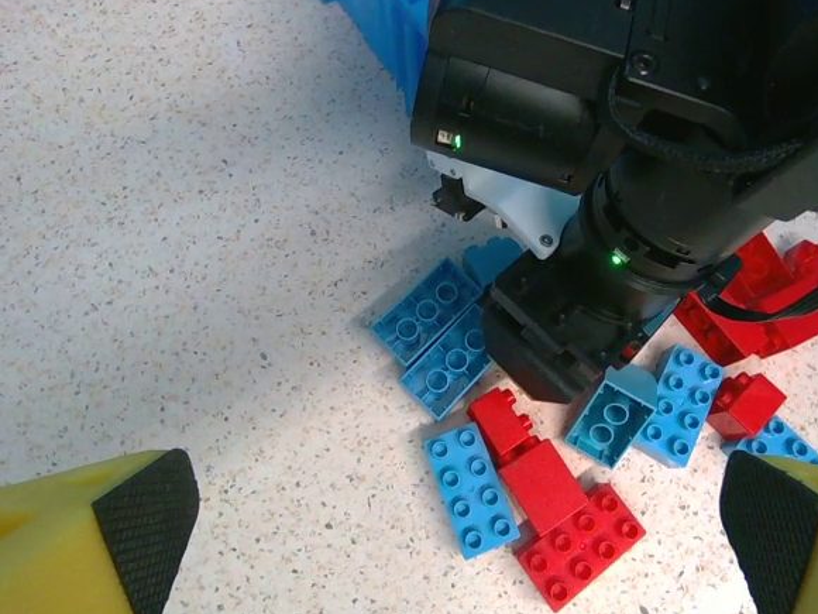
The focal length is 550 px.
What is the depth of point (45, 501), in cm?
7.1
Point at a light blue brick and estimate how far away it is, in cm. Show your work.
Position in the image: (453, 364)
Edges: (436, 341), (475, 380)
Size in the image = √((475 - 436)² + (380 - 341)²) = 55 px
Physical size ≈ 3.1 cm
Distance = focal length × physical size / size in the image = 550 × 3.1 / 55 = 31.0 cm
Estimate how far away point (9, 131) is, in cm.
38.1
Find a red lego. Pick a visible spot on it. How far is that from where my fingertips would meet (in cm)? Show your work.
Where the fingertips would meet: at (458, 482), depth ≈ 9.3 cm
Red lego: at (566, 559), depth ≈ 28.1 cm
Ahead = object depth - fingertip depth = 28.1 - 9.3 = 18.8 cm
Right of the fingertips ≈ 5.8 cm
Down from the fingertips ≈ 10.9 cm
Total distance = √(ahead² + right² + down²) = √(18.8² + 5.8² + 10.9²) = 22.5 cm
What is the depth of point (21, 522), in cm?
7.0
